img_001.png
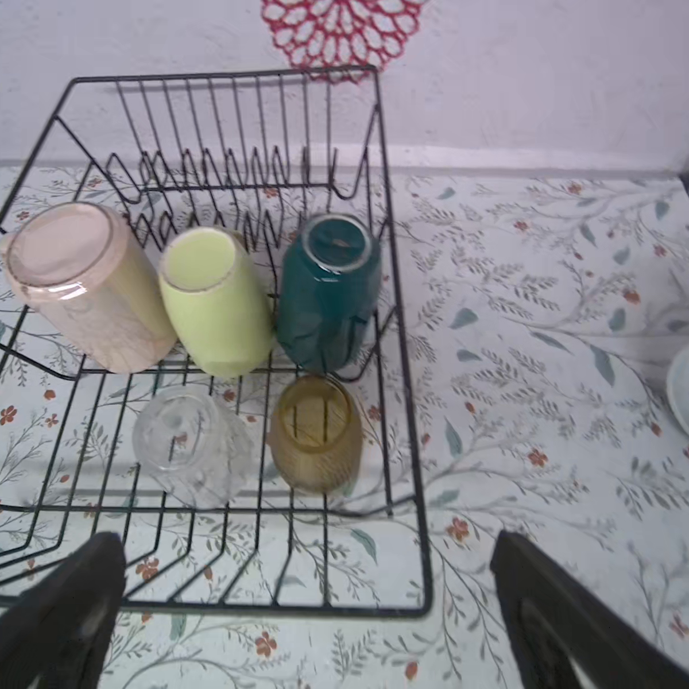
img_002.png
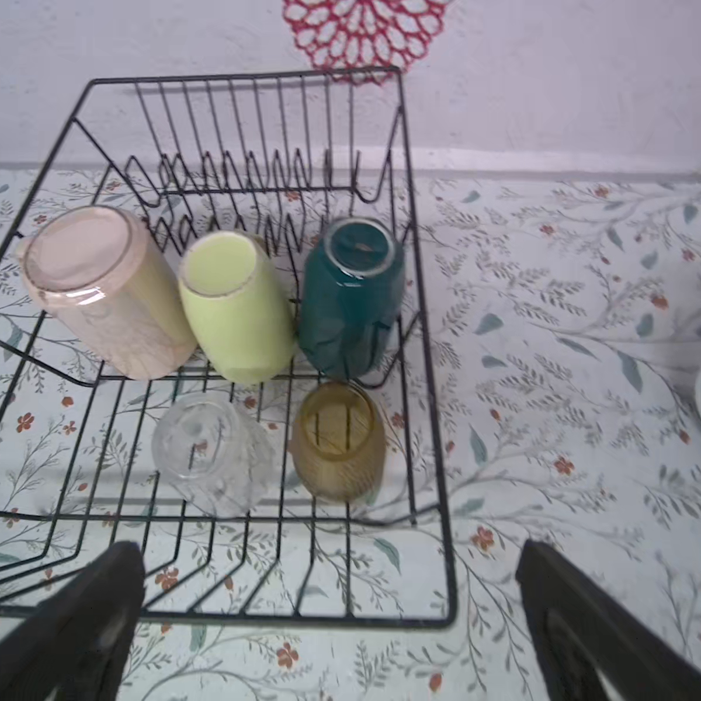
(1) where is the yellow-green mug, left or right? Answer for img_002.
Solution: left
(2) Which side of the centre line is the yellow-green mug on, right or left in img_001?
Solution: left
